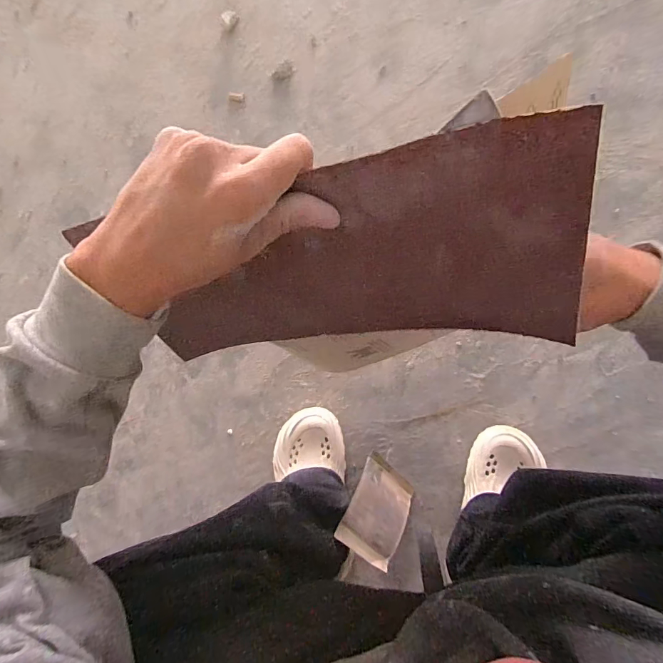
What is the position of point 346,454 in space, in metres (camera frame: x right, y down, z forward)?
(0.025, 0.203, 0.666)

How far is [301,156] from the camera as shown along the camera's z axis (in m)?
0.189

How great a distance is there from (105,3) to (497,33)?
0.694 m

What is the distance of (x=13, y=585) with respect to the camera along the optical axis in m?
0.210

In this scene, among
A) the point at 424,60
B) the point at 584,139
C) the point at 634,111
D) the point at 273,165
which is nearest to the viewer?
the point at 584,139

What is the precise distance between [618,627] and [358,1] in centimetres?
85.0

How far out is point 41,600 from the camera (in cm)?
20.9

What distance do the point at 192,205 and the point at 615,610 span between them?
1.009 feet

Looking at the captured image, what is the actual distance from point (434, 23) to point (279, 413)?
0.706 m

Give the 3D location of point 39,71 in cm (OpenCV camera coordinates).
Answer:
(-54.8, -48.7, 75.5)

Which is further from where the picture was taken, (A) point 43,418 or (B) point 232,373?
(B) point 232,373

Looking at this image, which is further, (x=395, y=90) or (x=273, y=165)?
(x=395, y=90)

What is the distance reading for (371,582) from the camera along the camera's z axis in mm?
647

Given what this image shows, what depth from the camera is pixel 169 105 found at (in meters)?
0.714

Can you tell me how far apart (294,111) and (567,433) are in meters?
0.689

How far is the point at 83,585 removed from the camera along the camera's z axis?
0.750 ft

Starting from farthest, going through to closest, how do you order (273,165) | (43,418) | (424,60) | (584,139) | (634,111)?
1. (424,60)
2. (634,111)
3. (43,418)
4. (273,165)
5. (584,139)

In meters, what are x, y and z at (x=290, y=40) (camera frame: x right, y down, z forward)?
(-0.071, -0.503, 0.697)

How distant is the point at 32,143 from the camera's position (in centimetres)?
76.4

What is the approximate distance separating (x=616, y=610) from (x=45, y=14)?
114.4 centimetres

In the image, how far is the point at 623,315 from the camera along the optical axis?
8.97 inches

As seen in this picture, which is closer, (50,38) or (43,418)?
(43,418)

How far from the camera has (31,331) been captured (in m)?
0.214
